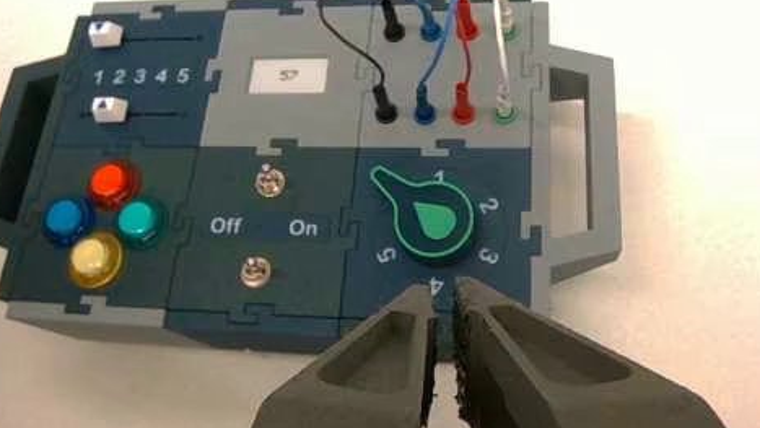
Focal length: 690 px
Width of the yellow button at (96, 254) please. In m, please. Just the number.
0.030
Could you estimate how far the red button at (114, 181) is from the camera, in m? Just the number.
0.412
